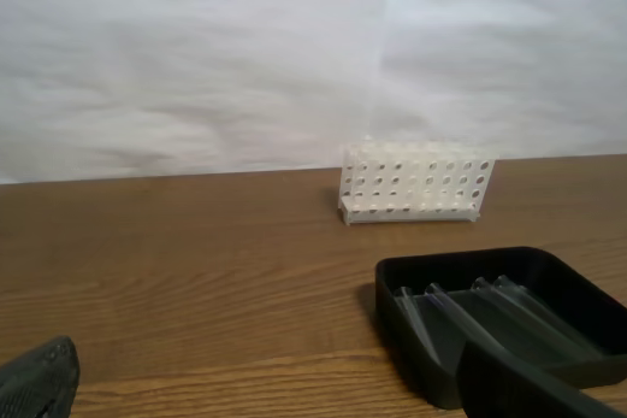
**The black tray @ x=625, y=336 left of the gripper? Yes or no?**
No.

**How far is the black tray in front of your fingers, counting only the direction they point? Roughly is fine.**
17 cm more.

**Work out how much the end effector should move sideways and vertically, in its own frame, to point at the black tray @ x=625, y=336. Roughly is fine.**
Move the gripper 28 cm right and 14 cm down.

